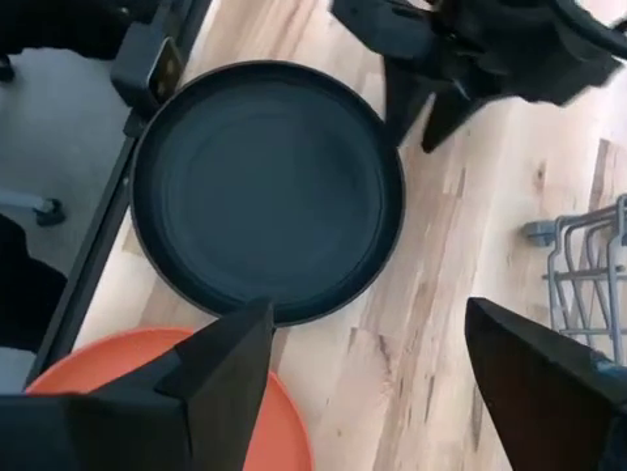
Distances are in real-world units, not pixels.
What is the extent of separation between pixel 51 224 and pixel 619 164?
112.7cm

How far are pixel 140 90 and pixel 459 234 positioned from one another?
10.19 inches

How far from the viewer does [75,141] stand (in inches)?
42.82

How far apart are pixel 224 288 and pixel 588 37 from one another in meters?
0.259

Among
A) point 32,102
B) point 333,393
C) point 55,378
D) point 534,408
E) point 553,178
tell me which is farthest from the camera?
point 32,102

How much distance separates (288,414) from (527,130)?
1.007 ft

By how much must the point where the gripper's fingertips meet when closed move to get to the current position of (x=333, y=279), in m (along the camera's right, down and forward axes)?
(0.000, 0.014, 0.204)

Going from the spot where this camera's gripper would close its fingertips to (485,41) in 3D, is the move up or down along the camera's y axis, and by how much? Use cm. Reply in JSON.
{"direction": "up", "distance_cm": 12.9}

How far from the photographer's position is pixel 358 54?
0.356 metres

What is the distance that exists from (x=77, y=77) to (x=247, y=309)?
1253mm

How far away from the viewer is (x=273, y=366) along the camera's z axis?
30.9cm

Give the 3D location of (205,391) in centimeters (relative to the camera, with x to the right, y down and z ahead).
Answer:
(-1.6, 2.3, 6.2)

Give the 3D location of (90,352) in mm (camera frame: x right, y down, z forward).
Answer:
(-143, 75, 276)

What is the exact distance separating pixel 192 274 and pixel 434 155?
0.214 meters

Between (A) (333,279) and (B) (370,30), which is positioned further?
(A) (333,279)

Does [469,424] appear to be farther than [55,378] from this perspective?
Yes

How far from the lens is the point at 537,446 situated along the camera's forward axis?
0.241 ft

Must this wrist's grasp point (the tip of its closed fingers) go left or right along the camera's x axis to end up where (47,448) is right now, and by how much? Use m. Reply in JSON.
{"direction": "left", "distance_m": 0.038}

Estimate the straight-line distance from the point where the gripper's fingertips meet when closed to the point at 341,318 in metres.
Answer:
0.216

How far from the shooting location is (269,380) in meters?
0.291

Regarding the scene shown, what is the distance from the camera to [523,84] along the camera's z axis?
239mm

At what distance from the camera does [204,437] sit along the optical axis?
6.3cm

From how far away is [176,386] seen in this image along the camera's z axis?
61 millimetres

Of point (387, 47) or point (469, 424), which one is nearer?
point (387, 47)

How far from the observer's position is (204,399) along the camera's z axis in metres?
0.062

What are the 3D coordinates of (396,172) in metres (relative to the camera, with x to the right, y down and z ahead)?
(0.062, -0.047, 0.315)

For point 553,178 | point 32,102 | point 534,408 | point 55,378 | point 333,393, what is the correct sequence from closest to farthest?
point 534,408 < point 55,378 < point 333,393 < point 553,178 < point 32,102
